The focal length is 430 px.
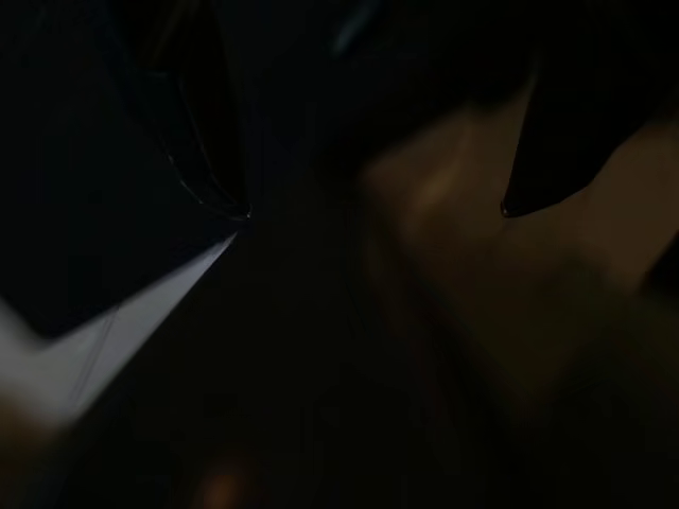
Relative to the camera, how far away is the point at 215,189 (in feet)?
0.30
